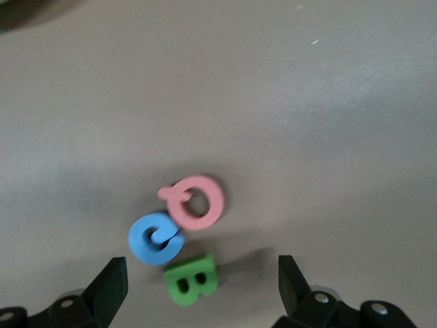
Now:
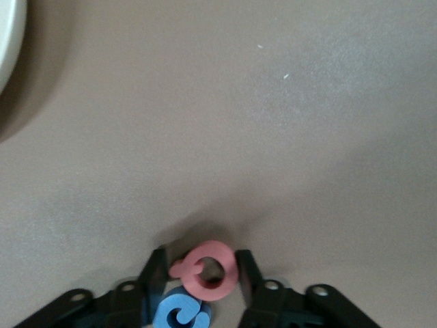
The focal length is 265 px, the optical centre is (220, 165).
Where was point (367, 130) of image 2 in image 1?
[375, 113]
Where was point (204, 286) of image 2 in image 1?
[187, 214]
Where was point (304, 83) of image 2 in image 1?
[331, 53]
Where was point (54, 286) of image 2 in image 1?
[44, 179]
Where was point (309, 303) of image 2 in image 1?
on the gripper
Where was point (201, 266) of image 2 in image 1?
[189, 195]
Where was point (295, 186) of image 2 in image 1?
[296, 146]
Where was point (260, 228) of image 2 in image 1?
[252, 176]
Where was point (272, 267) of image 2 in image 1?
[253, 215]
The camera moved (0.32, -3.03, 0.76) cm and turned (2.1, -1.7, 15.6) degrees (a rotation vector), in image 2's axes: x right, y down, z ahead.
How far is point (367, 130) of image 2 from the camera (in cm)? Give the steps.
Same point in image 1: (375, 113)
Lens distortion: small
With the camera's turn undone = (375, 113) rotated by (-2.1, 1.7, -15.6) degrees = (365, 81)
Disparity in y = 81 − 130 = -49 px
Pixels from centre = 81 − 165 = -84 px
Depth = (focal length × move down − pixels from centre × move ahead) ÷ disparity = (265 × (-3.03) − (-84) × 0.76) ÷ (-49) = (-802.95 − (-63.84)) ÷ (-49) = -739.11 ÷ (-49) = 15.1 cm
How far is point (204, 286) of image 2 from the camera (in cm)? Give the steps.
Same point in image 1: (187, 214)
Lens distortion: small
With the camera's turn undone = (187, 214) rotated by (-2.1, 1.7, -15.6) degrees = (210, 230)
Disparity in y = 230 − 286 = -56 px
Pixels from centre = 230 − 165 = 65 px
Depth = (focal length × move down − pixels from centre × move ahead) ÷ disparity = (265 × (-3.03) − 65 × 0.76) ÷ (-56) = (-802.95 − 49.4) ÷ (-56) = -852.35 ÷ (-56) = 15.2 cm
